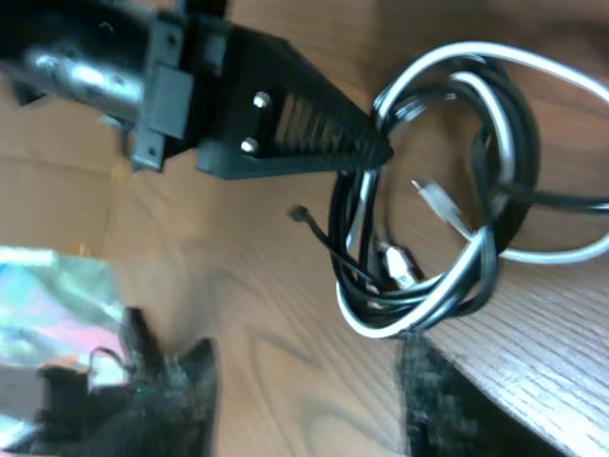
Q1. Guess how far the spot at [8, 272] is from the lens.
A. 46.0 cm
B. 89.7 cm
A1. B.

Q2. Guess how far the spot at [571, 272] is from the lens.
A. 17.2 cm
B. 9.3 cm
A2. A.

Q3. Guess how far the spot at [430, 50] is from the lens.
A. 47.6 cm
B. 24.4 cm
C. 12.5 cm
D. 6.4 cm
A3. B.

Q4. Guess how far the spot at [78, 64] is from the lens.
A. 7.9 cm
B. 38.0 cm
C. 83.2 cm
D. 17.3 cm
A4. D.

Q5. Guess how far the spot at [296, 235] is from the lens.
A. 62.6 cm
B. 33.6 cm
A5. B.

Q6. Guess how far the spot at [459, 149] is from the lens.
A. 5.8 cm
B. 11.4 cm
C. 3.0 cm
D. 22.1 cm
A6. D.

